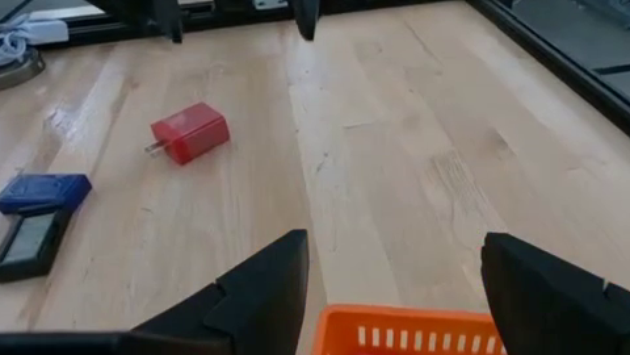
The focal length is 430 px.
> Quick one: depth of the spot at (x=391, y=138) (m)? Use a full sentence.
The spot at (x=391, y=138) appears at a camera distance of 0.401 m.
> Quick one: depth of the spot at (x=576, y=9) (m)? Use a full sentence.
The spot at (x=576, y=9) appears at a camera distance of 2.679 m.
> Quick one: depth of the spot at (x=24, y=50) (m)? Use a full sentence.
The spot at (x=24, y=50) appears at a camera distance of 0.561 m.
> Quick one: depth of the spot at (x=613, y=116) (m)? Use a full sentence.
The spot at (x=613, y=116) appears at a camera distance of 0.382 m.
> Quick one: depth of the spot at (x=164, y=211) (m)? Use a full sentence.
The spot at (x=164, y=211) appears at a camera distance of 0.358 m.
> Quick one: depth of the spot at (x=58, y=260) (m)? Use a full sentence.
The spot at (x=58, y=260) appears at a camera distance of 0.328 m.
